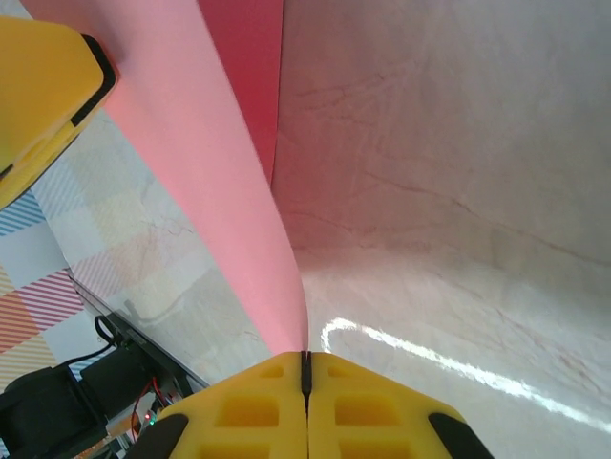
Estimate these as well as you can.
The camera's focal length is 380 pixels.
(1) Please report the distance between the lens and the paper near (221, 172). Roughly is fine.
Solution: 13 cm
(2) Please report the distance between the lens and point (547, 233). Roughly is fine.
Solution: 8 cm
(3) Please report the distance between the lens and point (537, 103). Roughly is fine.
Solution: 7 cm
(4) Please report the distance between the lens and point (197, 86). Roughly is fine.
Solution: 12 cm
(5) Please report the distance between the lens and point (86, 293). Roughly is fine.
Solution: 59 cm
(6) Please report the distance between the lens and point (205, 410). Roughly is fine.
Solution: 6 cm
